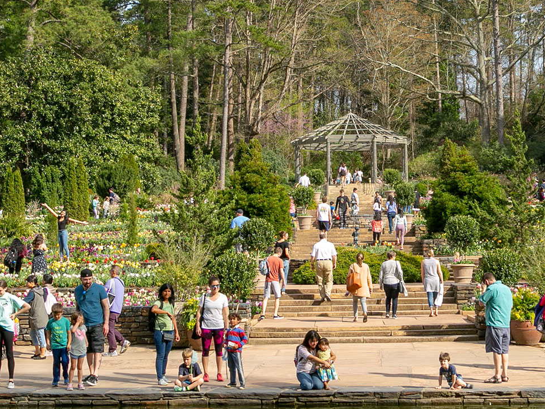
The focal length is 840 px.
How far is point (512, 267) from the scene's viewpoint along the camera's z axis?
15.6 meters

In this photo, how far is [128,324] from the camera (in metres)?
14.4

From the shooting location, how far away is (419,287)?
57.5ft

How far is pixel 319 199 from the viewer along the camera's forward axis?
33.7m

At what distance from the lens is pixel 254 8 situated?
37.4 m

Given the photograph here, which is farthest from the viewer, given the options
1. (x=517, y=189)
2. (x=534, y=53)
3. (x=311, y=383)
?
(x=534, y=53)

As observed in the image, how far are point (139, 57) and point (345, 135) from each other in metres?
11.7

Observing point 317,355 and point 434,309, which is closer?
point 317,355

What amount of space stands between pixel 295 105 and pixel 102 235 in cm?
2285

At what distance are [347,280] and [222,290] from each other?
87.9 inches

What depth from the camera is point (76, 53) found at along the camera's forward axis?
4034cm

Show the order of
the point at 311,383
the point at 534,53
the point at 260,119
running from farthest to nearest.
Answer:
the point at 534,53 → the point at 260,119 → the point at 311,383

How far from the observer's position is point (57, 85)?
122ft

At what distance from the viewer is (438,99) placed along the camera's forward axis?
46751 millimetres

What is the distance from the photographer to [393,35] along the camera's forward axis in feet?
148

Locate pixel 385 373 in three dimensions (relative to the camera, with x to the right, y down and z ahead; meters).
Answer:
(1.46, 2.17, 10.74)

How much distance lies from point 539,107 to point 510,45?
428 centimetres

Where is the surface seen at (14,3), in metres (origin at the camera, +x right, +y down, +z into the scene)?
(-11.70, -9.18, 39.35)

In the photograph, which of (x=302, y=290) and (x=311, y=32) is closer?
(x=302, y=290)

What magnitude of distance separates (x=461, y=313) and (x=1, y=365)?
8.21 meters

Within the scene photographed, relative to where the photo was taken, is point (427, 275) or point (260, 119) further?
point (260, 119)

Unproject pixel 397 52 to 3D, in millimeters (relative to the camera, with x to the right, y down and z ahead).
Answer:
(6944, -8432, 46254)

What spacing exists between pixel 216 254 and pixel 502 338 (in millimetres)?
7681
